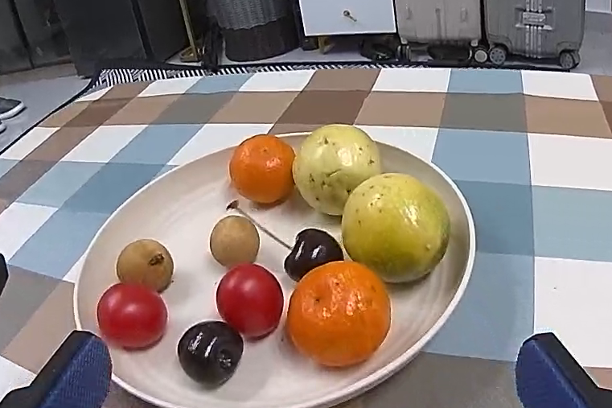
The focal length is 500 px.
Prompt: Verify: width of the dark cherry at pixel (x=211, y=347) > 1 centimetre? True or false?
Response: True.

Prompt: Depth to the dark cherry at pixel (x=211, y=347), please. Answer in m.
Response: Around 0.207 metres.

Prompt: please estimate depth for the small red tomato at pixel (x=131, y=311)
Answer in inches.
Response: Around 8.9 inches.

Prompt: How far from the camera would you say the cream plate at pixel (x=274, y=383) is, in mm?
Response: Around 212 millimetres.

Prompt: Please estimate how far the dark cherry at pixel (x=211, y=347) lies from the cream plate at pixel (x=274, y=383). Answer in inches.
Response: Around 1.3 inches.

